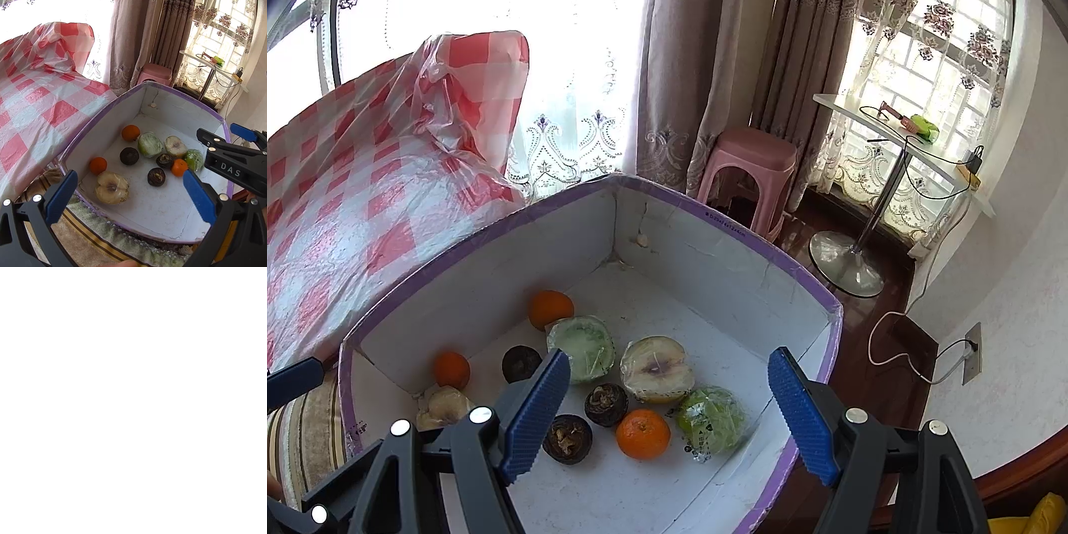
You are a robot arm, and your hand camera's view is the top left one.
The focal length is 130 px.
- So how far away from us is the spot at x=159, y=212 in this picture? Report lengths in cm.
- 21.5 centimeters
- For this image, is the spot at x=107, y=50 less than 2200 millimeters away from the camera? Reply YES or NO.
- YES
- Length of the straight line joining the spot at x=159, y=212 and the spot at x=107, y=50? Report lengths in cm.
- 111.7 centimeters
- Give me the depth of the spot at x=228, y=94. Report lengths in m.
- 1.254 meters
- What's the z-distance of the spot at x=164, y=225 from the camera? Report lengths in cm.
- 19.8 centimeters
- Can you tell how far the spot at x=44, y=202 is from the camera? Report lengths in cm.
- 5.6 centimeters
